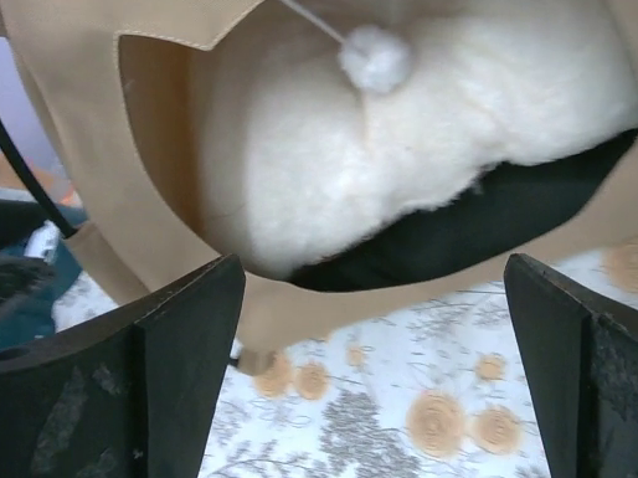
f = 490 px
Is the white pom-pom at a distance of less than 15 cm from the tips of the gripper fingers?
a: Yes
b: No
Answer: b
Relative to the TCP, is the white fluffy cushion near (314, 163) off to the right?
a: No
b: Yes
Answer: a
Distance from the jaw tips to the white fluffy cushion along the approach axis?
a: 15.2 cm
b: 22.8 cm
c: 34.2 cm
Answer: a
